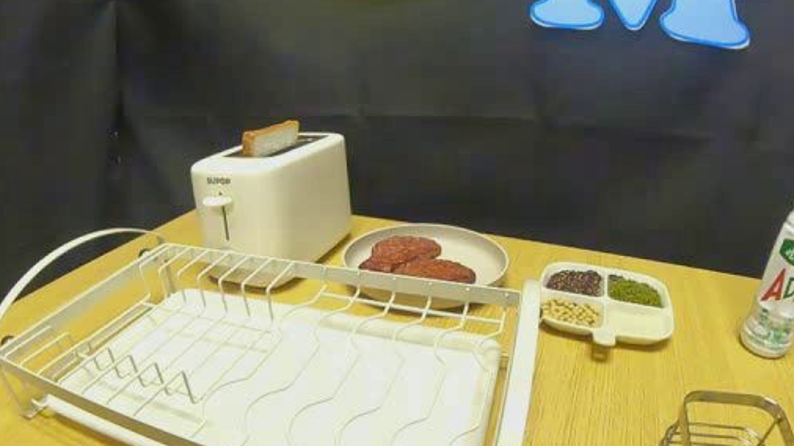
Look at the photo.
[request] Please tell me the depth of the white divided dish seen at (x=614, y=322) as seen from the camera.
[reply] Roughly 48.8 centimeters
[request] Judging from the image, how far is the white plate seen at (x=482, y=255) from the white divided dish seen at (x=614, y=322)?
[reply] Roughly 21.2 centimeters
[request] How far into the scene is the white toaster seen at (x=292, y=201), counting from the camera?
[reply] Roughly 56.5 centimeters
